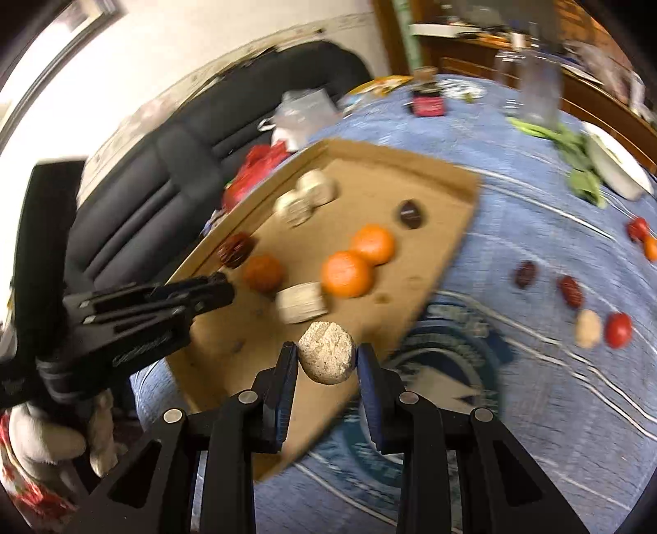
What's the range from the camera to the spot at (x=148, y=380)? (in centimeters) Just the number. 19.9
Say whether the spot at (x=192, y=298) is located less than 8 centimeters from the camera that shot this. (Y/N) N
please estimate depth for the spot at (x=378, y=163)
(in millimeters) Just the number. 261
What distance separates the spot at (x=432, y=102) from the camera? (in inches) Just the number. 11.5
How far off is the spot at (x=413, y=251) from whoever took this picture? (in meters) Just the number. 0.207
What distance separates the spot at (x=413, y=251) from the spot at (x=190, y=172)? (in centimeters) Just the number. 94.6
